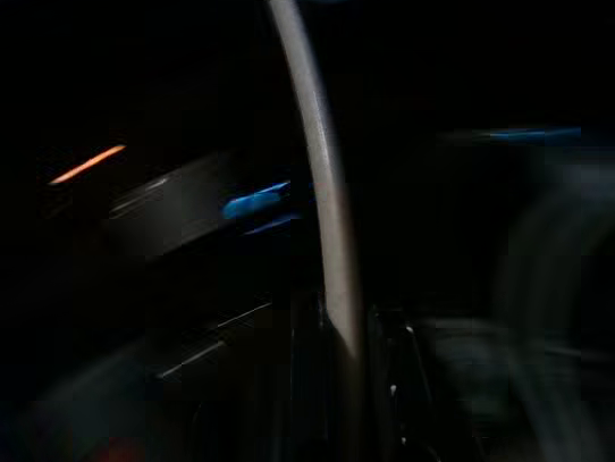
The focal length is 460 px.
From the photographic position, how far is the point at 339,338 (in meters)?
0.085

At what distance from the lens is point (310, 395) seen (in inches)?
2.84

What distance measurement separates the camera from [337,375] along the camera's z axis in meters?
0.079

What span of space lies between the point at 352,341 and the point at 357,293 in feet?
0.037

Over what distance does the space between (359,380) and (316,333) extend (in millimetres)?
11

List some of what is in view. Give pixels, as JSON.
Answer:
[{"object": "pale hose", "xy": [325, 192]}]

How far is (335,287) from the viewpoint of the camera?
0.093 m

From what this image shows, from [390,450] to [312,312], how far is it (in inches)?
1.13

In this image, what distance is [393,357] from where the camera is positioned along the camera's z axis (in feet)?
0.256

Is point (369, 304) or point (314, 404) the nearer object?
point (314, 404)

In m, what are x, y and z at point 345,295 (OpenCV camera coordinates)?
(0.007, 0.013, 0.091)

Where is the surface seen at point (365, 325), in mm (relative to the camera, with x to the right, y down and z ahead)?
(11, 18, 87)

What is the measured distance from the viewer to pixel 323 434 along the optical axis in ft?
0.217

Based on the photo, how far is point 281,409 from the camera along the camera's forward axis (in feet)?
0.228

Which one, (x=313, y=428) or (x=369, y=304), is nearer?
(x=313, y=428)

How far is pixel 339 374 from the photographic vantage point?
7.9 cm
